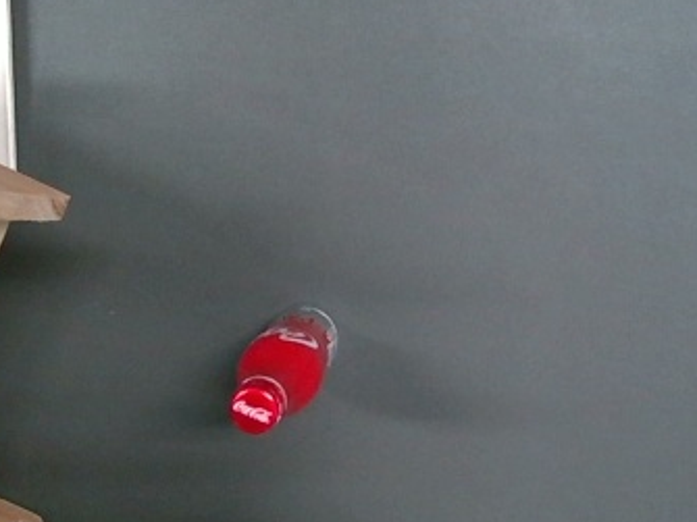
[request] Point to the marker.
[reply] not in this picture
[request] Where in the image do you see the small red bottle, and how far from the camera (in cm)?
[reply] [275, 375], 46.6 centimetres
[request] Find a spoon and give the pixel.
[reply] no spoon in view
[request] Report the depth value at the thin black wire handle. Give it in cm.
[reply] thin black wire handle not found
